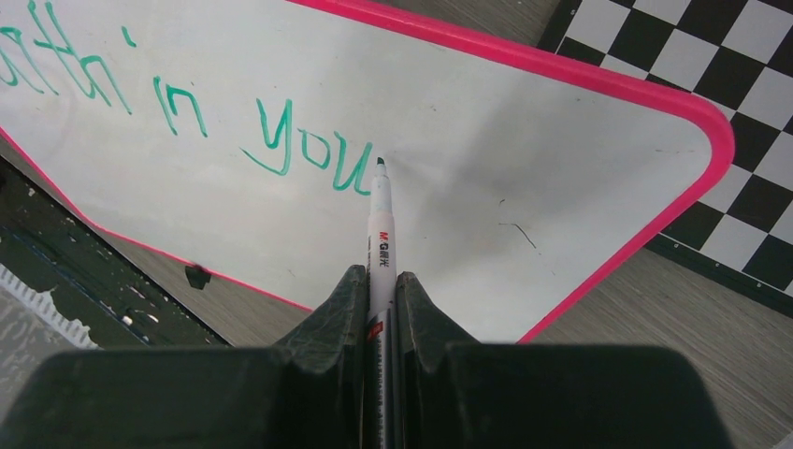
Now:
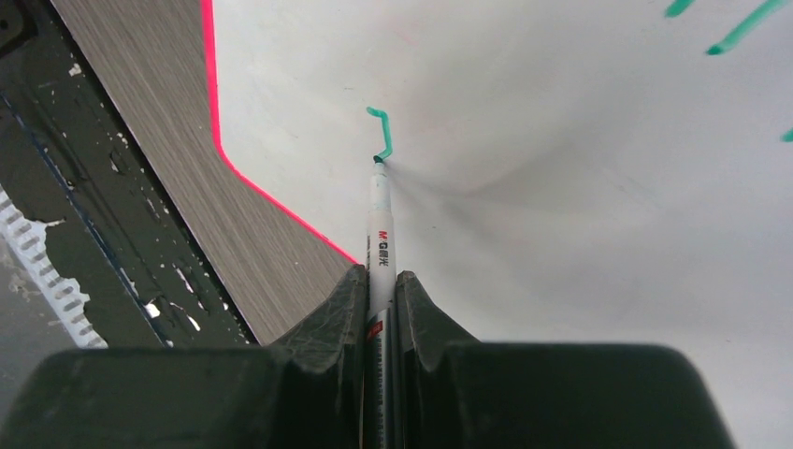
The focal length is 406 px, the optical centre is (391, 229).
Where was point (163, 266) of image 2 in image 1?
[122, 289]
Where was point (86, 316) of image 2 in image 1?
[90, 338]
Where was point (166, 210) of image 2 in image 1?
[110, 253]
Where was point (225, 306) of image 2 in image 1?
[165, 298]
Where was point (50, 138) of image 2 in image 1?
[34, 238]
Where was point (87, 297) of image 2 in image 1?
[88, 328]
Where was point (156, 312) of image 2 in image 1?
[129, 320]
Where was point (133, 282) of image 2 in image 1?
[109, 307]
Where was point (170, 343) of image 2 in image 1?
[145, 337]
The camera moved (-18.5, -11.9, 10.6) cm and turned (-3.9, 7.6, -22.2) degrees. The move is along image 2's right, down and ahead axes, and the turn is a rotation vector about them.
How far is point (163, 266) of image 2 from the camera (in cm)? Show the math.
In image 1: (122, 289)
Lens distortion: small
Corrected for the turn = (122, 289) rotated by (3.9, -7.6, 22.2) degrees = (40, 138)
Parallax in y = 138 - 266 = -128 px
Pixels from centre = 138 - 229 = -91 px
Depth = (focal length * move down - pixels from centre * move ahead) / parallax = (406 * (-11.9) - (-91) * 10.6) / (-128) = (-4831.4 - (-964.6)) / (-128) = -3866.8 / (-128) = 30.2 cm
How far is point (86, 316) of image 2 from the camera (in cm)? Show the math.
In image 1: (90, 338)
Lens distortion: small
Corrected for the turn = (90, 338) rotated by (3.9, -7.6, 22.2) degrees = (-17, 175)
Parallax in y = 175 - 316 = -141 px
Pixels from centre = 175 - 229 = -54 px
Depth = (focal length * move down - pixels from centre * move ahead) / parallax = (406 * (-11.9) - (-54) * 10.6) / (-141) = (-4831.4 - (-572.4)) / (-141) = -4259 / (-141) = 30.2 cm
